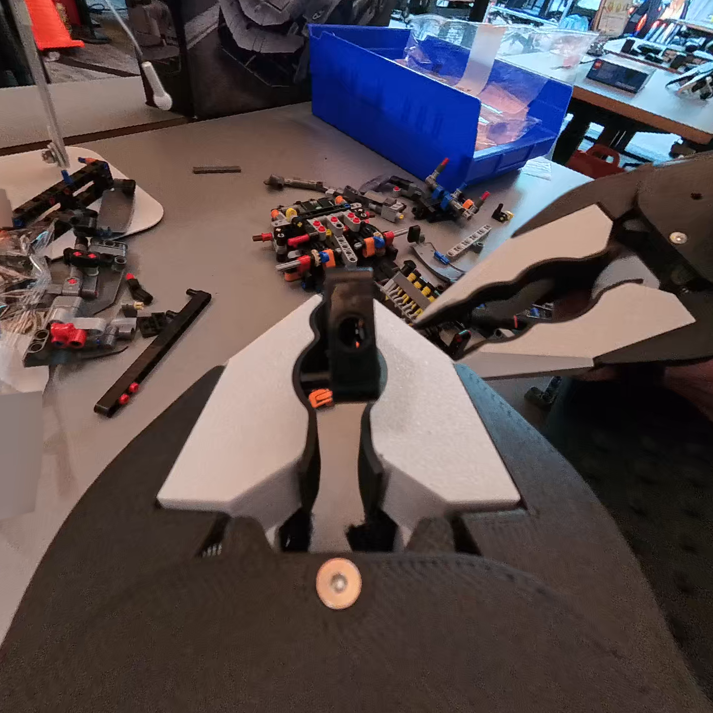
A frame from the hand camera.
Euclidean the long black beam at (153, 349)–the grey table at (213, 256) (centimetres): 11
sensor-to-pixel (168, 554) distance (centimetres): 6
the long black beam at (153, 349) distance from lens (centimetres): 21
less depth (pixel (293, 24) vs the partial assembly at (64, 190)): partial assembly at (64, 190)
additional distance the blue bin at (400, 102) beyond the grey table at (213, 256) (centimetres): 11
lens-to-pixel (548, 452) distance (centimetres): 8
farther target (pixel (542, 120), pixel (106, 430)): pixel (542, 120)
